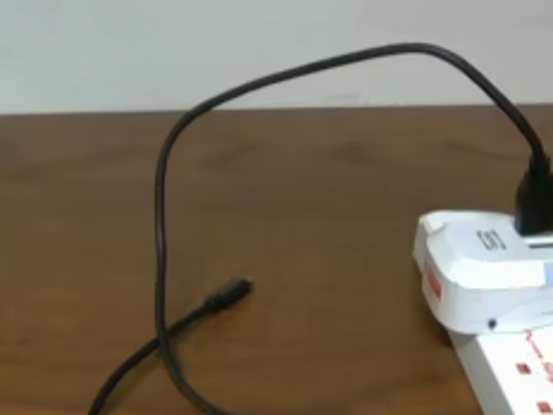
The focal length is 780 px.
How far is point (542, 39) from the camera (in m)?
0.573
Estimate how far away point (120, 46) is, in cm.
58.6
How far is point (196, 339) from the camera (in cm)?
37.5
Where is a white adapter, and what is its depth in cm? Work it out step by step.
Pixel: (508, 280)
Edge pixels: (507, 215), (507, 330)
Span in the image = 330 - 215 = 115 px
Real span ≈ 5.2 cm
Distance from the camera = focal length × real span / span in the image = 780 × 5.2 / 115 = 35.3 cm
